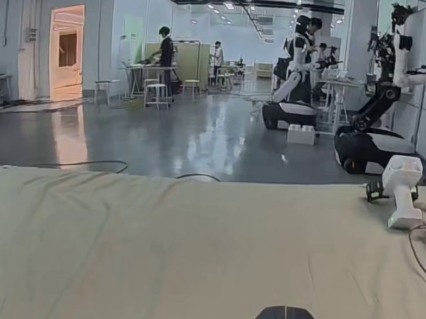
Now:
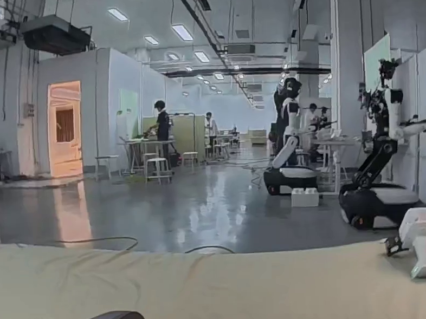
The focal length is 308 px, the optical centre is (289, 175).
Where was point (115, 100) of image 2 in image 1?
[120, 25]
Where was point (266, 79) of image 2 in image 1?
[278, 13]
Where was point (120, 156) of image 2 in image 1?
[120, 80]
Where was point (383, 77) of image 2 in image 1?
[395, 22]
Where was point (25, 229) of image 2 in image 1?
[21, 152]
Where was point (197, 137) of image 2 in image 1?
[200, 65]
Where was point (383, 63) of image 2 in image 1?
[397, 8]
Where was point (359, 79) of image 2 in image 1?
[372, 23]
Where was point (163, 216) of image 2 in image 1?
[160, 142]
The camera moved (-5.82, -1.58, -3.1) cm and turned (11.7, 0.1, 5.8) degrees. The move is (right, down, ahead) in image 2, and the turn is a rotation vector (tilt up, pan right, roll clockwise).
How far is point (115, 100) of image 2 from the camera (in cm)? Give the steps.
Match in image 1: (120, 25)
Lens distortion: too large to triangulate
Depth: about 618.8 cm
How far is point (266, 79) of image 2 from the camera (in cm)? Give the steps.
Match in image 1: (278, 13)
Lens distortion: too large to triangulate
Depth: about 694.7 cm
